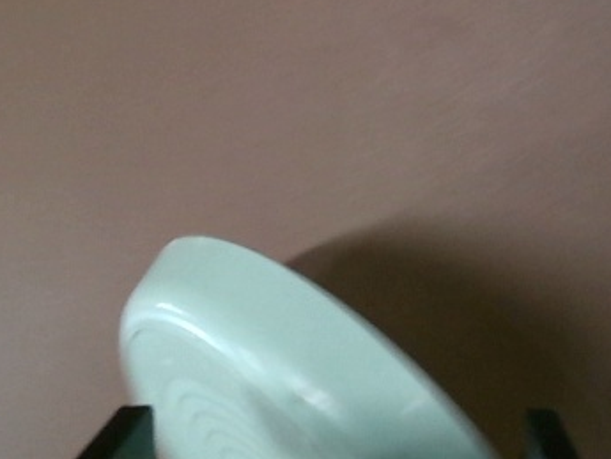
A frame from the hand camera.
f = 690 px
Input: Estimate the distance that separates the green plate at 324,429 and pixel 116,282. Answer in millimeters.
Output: 193 millimeters
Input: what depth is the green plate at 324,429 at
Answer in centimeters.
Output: 16.2 centimeters
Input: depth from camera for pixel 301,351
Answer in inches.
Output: 6.6 inches
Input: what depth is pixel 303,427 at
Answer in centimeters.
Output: 16.5 centimeters
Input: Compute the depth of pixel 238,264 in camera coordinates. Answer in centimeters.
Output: 18.4 centimeters
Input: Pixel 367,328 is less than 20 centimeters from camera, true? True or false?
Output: true
